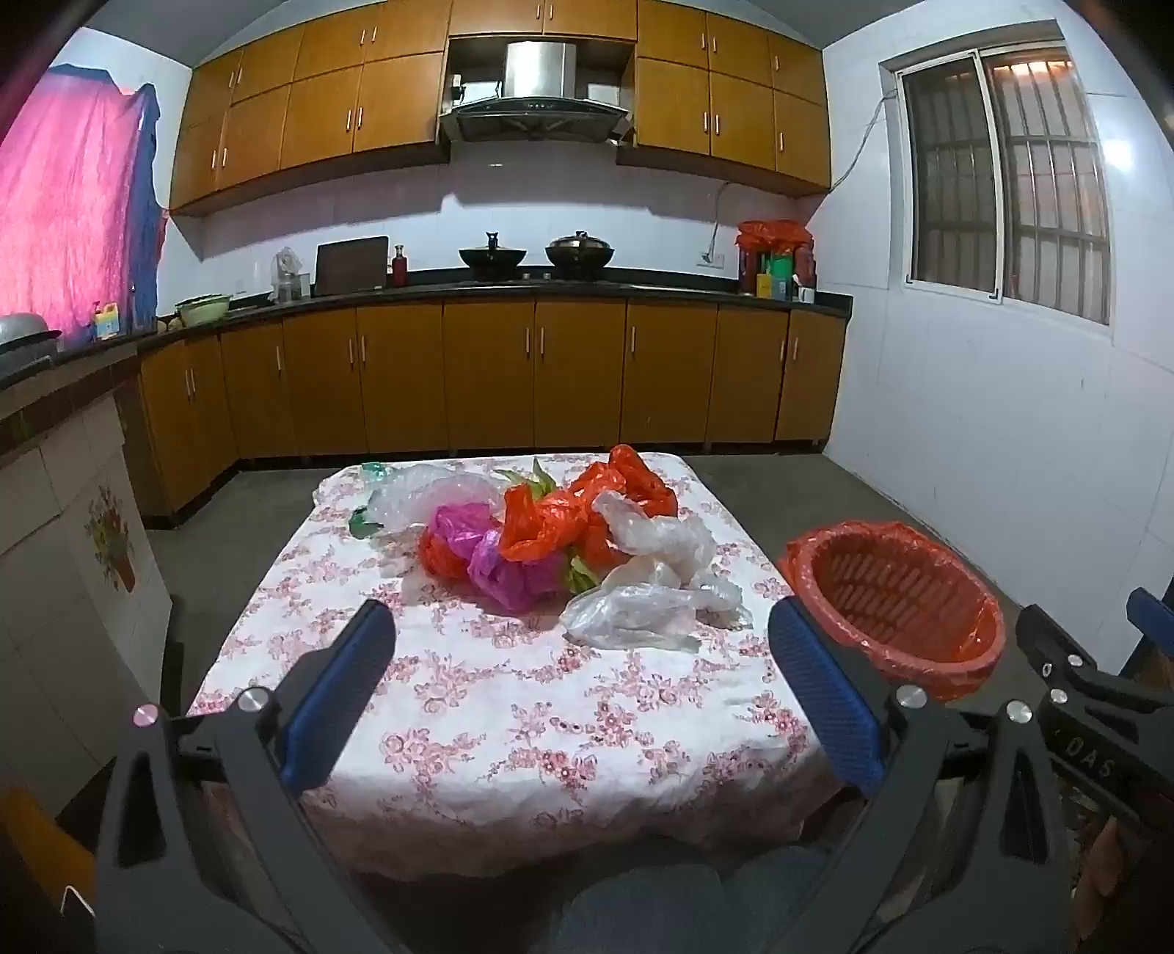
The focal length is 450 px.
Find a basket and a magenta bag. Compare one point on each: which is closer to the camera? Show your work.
Basket: at (886, 591), depth ~ 51.9 cm
Magenta bag: at (519, 588), depth ~ 37.8 cm
Comparison: 37.8 < 51.9
Closer: magenta bag
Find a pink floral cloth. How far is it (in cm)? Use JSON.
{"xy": [503, 743], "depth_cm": 25.9}
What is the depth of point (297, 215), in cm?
179.8
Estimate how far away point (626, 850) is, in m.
0.241
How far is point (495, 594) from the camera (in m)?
0.372
